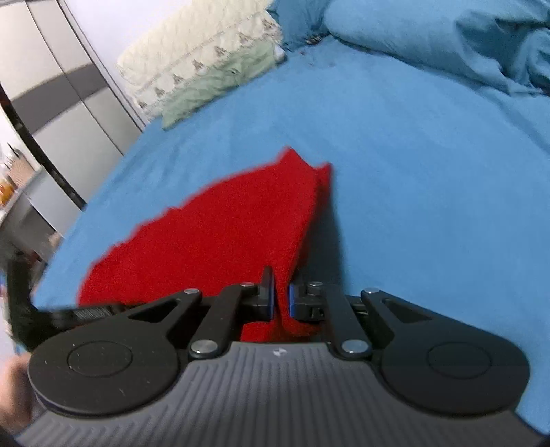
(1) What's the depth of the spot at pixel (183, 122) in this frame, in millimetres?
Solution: Approx. 993 millimetres
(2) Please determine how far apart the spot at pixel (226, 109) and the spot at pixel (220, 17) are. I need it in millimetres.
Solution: Approx. 773 millimetres
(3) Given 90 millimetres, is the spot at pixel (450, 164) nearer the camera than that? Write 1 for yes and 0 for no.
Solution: 0
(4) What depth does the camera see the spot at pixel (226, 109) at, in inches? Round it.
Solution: Approx. 31 inches
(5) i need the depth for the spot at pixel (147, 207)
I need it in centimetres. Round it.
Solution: Approx. 48 centimetres
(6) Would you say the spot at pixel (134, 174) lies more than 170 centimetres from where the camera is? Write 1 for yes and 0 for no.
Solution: 0
